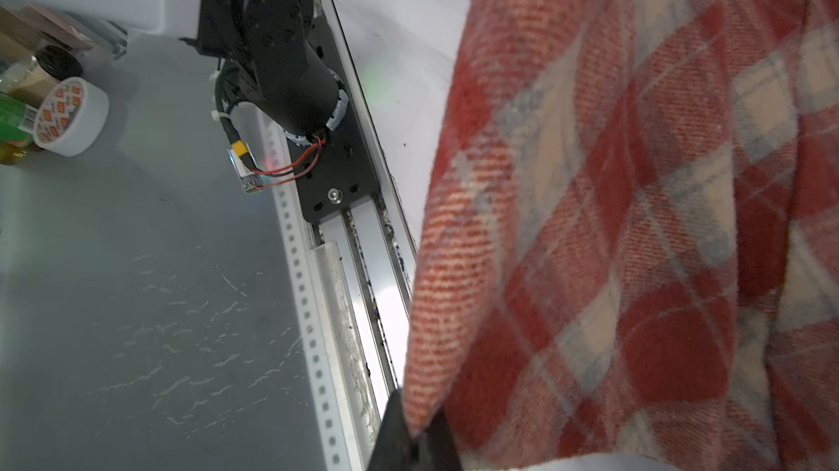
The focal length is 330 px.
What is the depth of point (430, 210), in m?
0.07
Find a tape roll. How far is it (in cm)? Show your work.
Location: (71, 118)
Edges: (51, 151), (91, 83)
Span in the image = √((91 - 51)² + (151 - 83)²) = 79 px
Real span ≈ 9.3 cm
Distance = focal length × real span / span in the image = 330 × 9.3 / 79 = 38.8 cm
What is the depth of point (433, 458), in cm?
6.8
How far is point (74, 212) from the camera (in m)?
0.39
